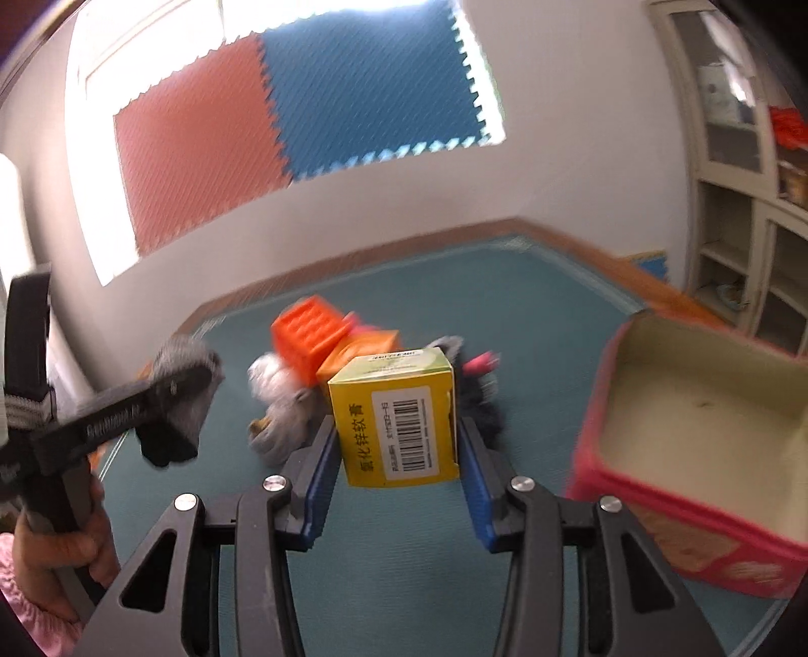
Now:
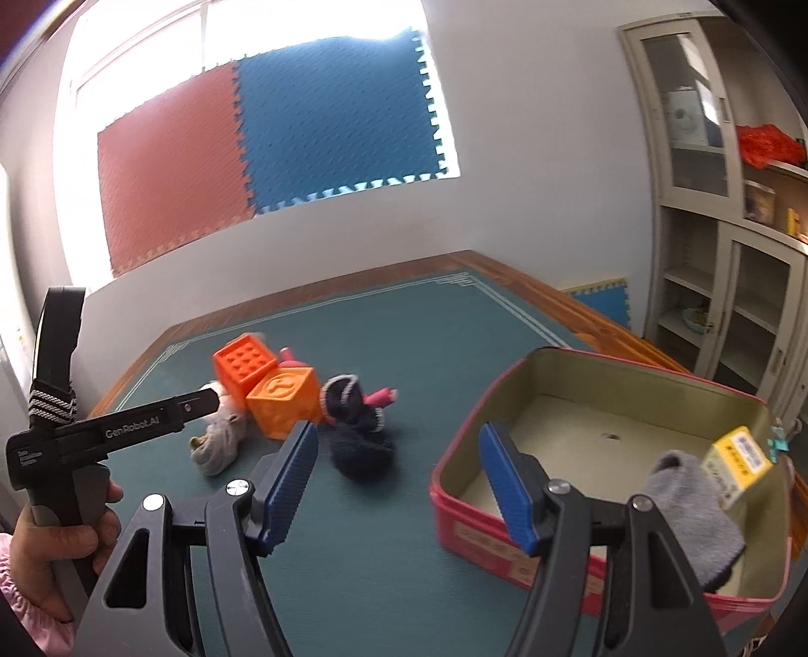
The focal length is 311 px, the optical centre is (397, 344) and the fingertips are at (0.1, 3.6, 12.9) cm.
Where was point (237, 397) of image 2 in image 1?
[301, 370]
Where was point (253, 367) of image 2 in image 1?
[322, 335]
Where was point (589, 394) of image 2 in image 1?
[678, 362]
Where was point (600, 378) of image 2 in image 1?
[690, 346]
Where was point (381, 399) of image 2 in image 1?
[480, 366]
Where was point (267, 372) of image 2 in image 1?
[339, 340]
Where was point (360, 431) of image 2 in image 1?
[472, 402]
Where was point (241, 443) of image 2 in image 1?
[309, 424]
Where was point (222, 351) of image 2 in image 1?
[283, 319]
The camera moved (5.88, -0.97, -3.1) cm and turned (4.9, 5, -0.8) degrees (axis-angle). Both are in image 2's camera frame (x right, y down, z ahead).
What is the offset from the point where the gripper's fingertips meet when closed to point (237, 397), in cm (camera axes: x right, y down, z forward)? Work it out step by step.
Same point in image 1: (301, 370)
Lens distortion: too large to triangulate
Depth ≈ 29.6 cm
Right of the camera ≈ -17.1 cm
Down from the camera ≈ 5.7 cm
Offset = (right, down, depth) - fingertips = (-17.1, 5.7, 29.6) - (0.1, 3.6, 12.9) = (-17.2, 2.1, 16.7) cm
Would closing now pinch that exact spot? no
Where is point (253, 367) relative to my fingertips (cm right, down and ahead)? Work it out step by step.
Same point in image 1: (322, 335)
Lens distortion: too large to triangulate
Depth ≈ 29.5 cm
Right of the camera ≈ -14.9 cm
Down from the camera ≈ 2.4 cm
Offset = (right, down, depth) - fingertips = (-14.9, 2.4, 29.5) - (0.1, 3.6, 12.9) = (-15.0, -1.2, 16.6) cm
Would closing now pinch that exact spot? no
